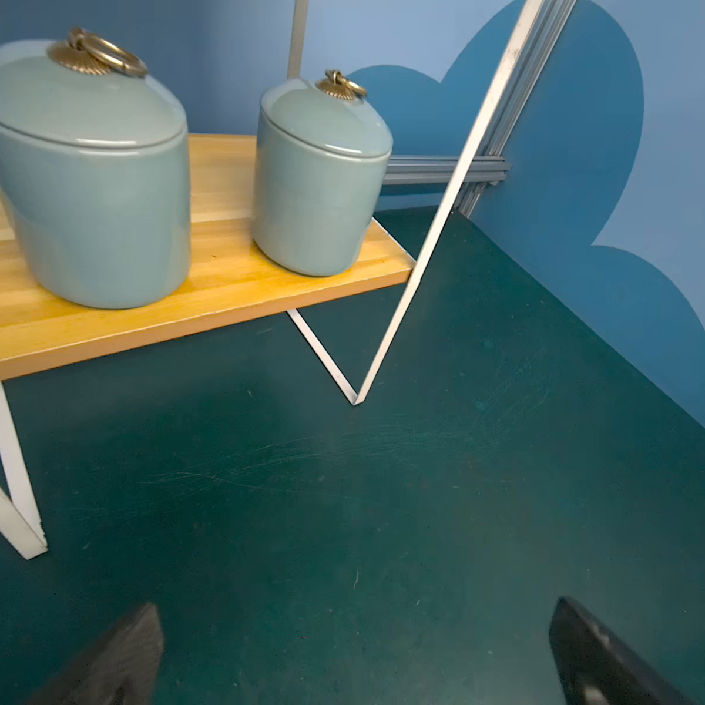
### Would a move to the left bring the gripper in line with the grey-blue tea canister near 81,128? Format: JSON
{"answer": true}

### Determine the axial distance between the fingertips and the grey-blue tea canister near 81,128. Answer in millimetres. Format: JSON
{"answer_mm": 100}

